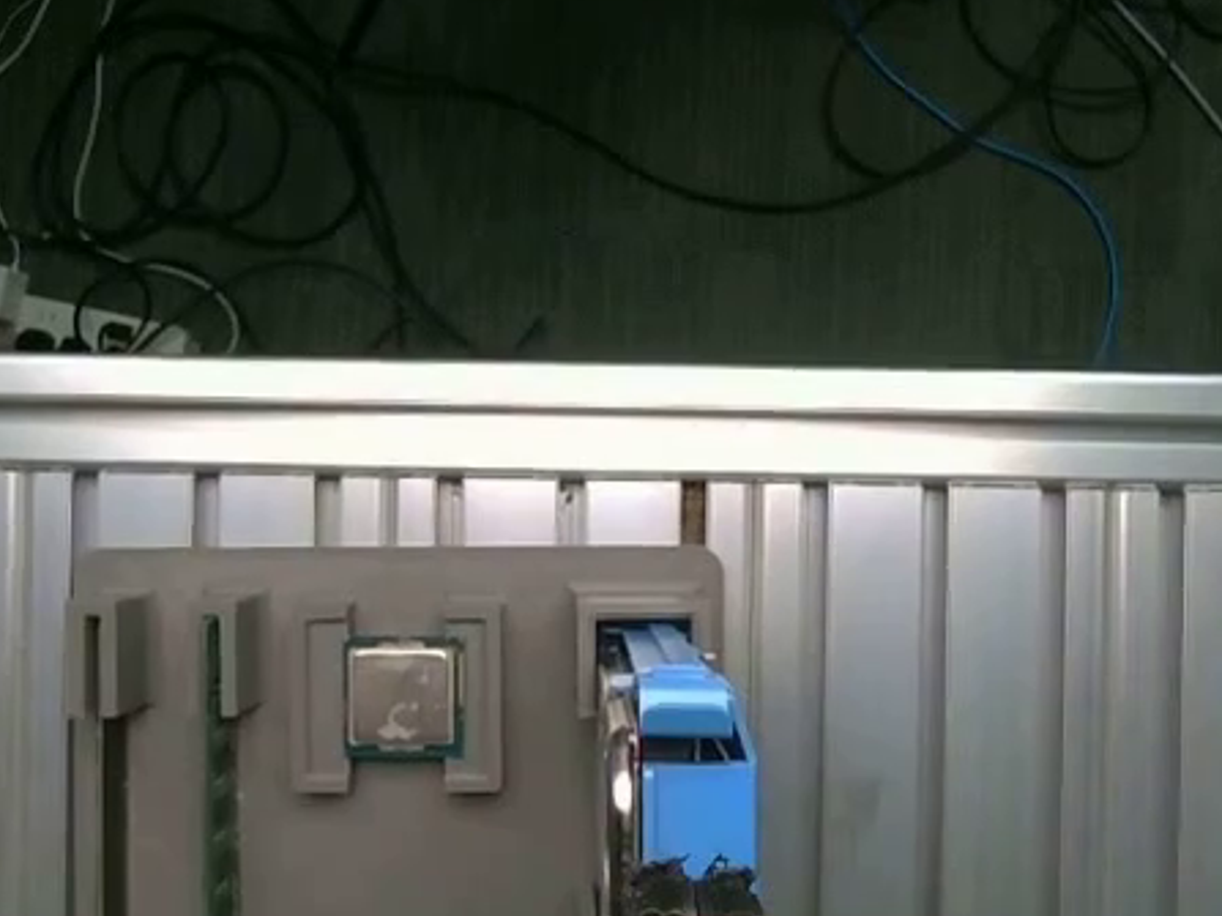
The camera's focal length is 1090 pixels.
For a two-finger grasp, how wide is the processor chip in millimetres? Roughly is fine.
Answer:
34
